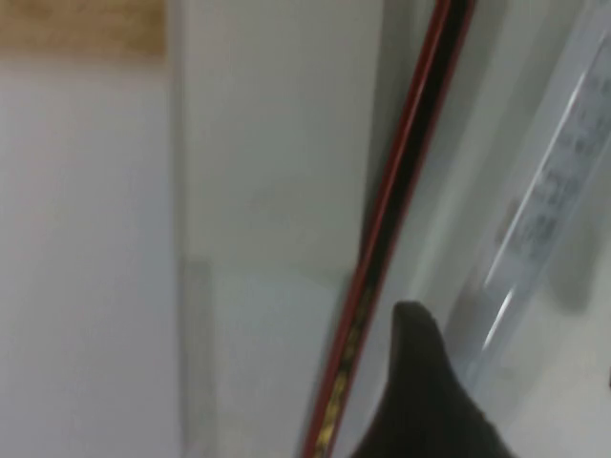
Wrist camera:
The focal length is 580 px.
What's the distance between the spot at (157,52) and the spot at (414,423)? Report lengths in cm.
Approximately 9.9 centimeters.
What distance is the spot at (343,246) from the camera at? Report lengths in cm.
Maybe 14.0 centimeters.
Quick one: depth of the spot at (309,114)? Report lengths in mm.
I'd say 131 millimeters.
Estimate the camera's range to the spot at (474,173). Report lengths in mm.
132 millimeters, roughly.
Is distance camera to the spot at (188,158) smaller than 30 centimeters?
Yes
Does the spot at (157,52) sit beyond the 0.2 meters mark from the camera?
No
